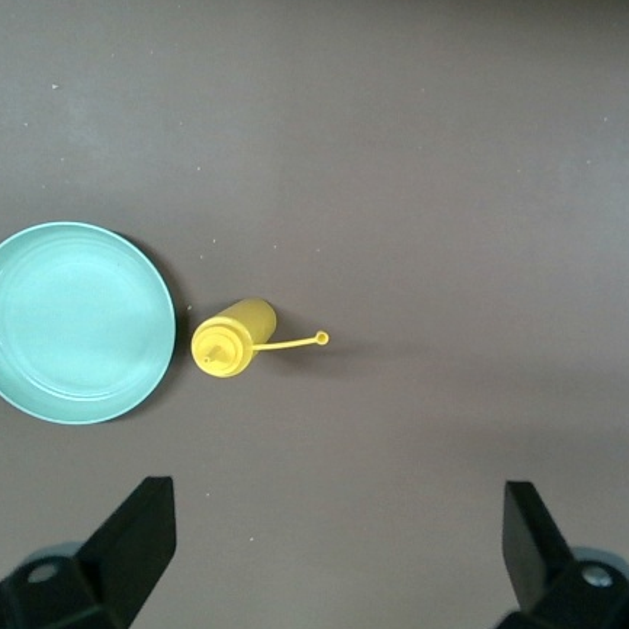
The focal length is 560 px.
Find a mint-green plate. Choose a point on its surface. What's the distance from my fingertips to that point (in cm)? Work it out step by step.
Where the fingertips would meet: at (344, 493), depth ≈ 16.4 cm
Mint-green plate: at (69, 311), depth ≈ 55.4 cm
Forward = object depth − fingertip depth = 55.4 − 16.4 = 39.0 cm
Right of the fingertips ≈ -29.9 cm
Down from the fingertips ≈ -3.7 cm
Straight-line distance = √(forward² + right² + down²) = √(39.0² + (-29.9)² + (-3.7)²) = 49.3 cm
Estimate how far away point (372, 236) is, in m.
0.565
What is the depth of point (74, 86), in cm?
53.6
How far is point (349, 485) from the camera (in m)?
0.593
